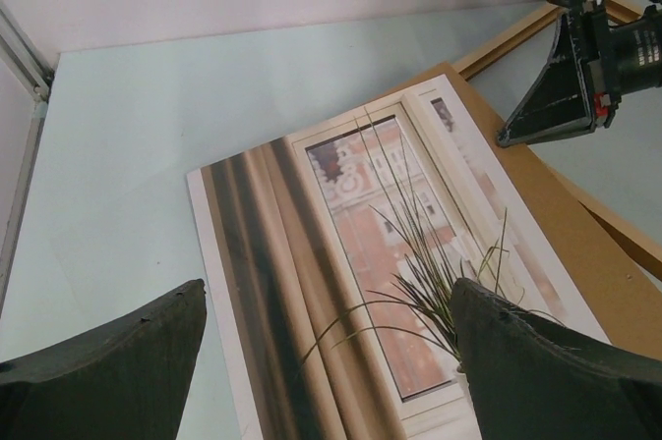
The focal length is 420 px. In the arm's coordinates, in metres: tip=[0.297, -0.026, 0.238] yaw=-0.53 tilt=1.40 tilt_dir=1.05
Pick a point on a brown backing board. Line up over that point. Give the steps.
Brown backing board: pixel (645, 326)
Where the gripper would land: (337, 401)
Error right in the image ≈ 0.261 m
Error up in the image ≈ 0.055 m
Image right, in the arm's axes = (cos(yaw), sin(yaw)) = (cos(-0.53), sin(-0.53)) = (0.863, -0.506)
Image up, in the arm's axes = (-sin(yaw), cos(yaw)) = (0.506, 0.863)
Move = error right × image right + error up × image up = 0.261 × (0.863, -0.506) + 0.055 × (0.506, 0.863) = (0.253, -0.085) m
Goal = tip + move = (0.297, -0.026) + (0.253, -0.085) = (0.550, -0.111) m
Distance to move = √(0.253² + (-0.085)²) = 0.267 m
Lined up to begin with (within 0.02 m)? 0.267 ≥ 0.02, so no
